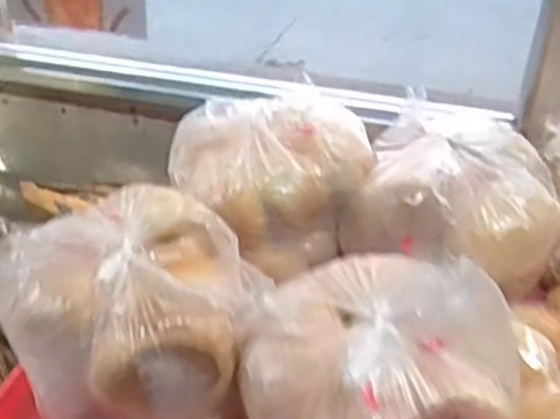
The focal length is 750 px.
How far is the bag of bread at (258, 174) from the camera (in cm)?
83.5
